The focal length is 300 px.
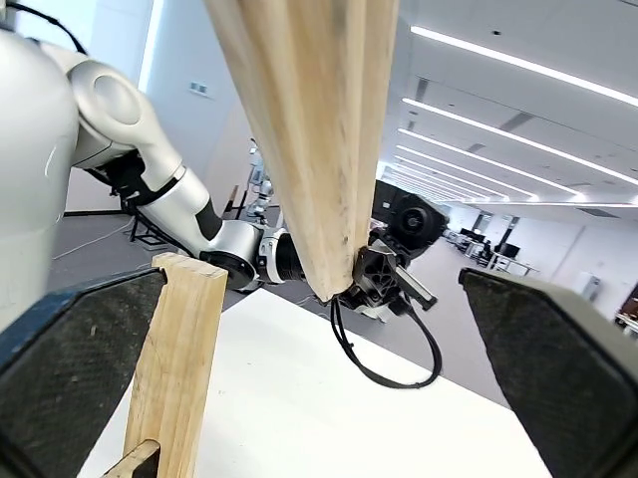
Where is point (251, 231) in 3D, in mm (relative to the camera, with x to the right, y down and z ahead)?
(-83, -36, 396)

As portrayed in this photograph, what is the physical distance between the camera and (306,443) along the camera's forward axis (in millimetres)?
405

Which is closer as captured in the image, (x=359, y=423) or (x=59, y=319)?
(x=59, y=319)

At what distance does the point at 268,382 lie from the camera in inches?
18.87

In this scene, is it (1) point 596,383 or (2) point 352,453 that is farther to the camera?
(2) point 352,453

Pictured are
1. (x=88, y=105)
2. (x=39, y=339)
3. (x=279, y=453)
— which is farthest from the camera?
(x=279, y=453)

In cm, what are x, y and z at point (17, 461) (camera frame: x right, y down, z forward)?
(-4.3, 3.0, 4.3)

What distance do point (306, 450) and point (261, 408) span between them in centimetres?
8.1

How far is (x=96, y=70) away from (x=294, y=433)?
454mm

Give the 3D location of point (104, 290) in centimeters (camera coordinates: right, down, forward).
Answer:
(-4.6, 0.7, 6.6)

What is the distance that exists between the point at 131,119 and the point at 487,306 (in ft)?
1.048

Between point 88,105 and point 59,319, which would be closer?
point 59,319

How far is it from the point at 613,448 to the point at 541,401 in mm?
14

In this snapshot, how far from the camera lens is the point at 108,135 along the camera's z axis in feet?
0.860

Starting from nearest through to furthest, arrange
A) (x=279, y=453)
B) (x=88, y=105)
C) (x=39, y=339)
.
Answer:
(x=39, y=339) < (x=88, y=105) < (x=279, y=453)

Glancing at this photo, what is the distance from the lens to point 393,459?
43.3 cm

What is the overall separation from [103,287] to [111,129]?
0.262 metres

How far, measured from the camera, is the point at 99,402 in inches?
2.65

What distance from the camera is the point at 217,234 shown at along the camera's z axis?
1.248 feet

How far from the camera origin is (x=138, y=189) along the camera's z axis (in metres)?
0.314

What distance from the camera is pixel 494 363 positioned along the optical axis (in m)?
0.078

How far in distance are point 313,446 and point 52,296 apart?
16.65 inches

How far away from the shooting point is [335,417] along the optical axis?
464 mm
